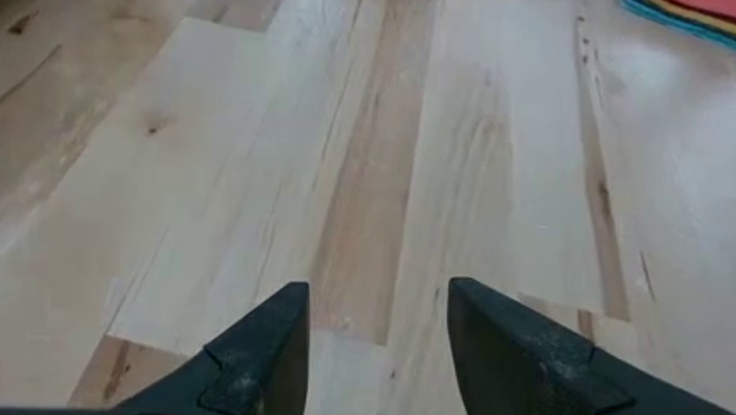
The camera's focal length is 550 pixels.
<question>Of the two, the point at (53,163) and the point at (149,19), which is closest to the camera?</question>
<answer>the point at (53,163)</answer>
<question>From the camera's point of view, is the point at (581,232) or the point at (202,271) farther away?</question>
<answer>the point at (581,232)</answer>
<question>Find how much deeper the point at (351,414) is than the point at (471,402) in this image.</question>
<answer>2.8 in</answer>
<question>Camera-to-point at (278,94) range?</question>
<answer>10.2 in</answer>
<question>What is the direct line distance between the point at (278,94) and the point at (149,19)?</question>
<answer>3.5 in</answer>
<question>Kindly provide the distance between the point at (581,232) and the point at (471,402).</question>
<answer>6.3 in</answer>
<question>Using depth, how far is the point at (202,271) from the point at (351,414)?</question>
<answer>2.8 in</answer>
